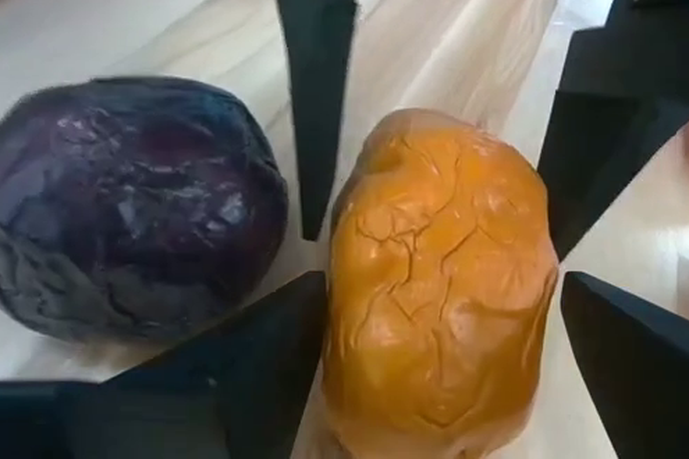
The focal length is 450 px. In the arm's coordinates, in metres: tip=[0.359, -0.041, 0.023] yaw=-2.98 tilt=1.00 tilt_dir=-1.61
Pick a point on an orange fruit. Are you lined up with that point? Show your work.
Orange fruit: at (437, 278)
Going straight down, the gripper lands at: (453, 292)
Offset right in the image: about -0.011 m
Offset up in the image: about -0.008 m, ignoring height (the point only appears above the landing spot because of the viewpoint)
Image right, in the arm's axes = (cos(yaw), sin(yaw)) = (cos(-2.98), sin(-2.98)) = (-0.987, -0.161)
Image up, in the arm's axes = (-sin(yaw), cos(yaw)) = (0.161, -0.987)
Move = offset right * image right + offset up * image up = -0.011 * (-0.987, -0.161) + (-0.008) * (0.161, -0.987) = (0.010, 0.010) m
New position = tip + move = (0.359, -0.041) + (0.010, 0.010) = (0.369, -0.031) m
Length of the move = sqrt(0.010^2 + 0.010^2) = 0.014 m
Lined up (within 0.02 m)? 0.014 < 0.02, so yes
